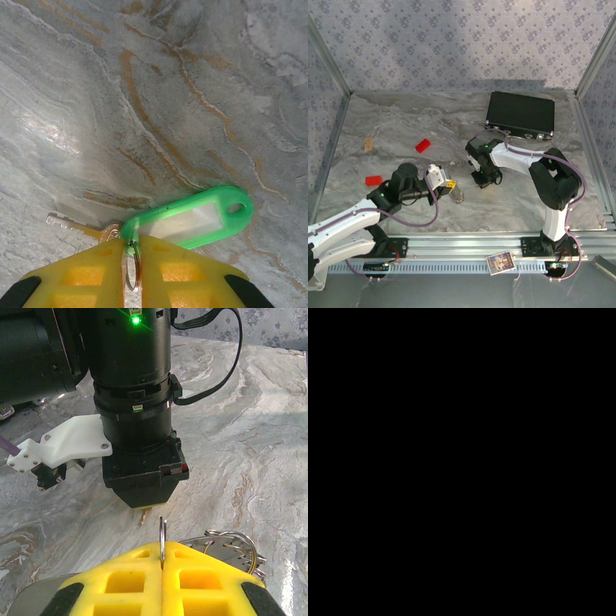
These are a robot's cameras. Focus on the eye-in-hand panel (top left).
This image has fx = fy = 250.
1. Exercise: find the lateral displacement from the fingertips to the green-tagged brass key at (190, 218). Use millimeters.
right 21
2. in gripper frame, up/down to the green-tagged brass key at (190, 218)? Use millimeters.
up 12
